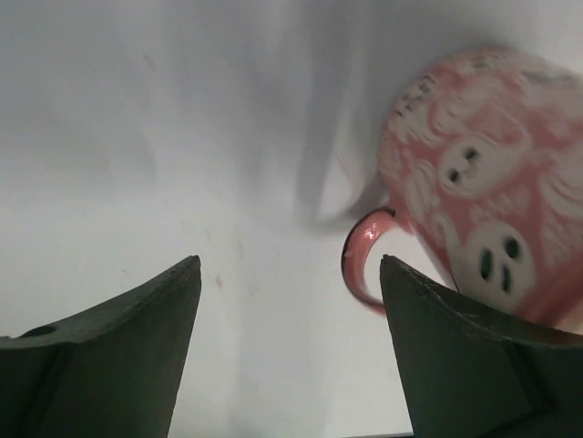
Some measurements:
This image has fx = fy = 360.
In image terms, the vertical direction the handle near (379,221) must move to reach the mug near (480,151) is up.
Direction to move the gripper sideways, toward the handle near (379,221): right.
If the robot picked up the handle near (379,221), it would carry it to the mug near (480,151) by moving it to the right in the frame.
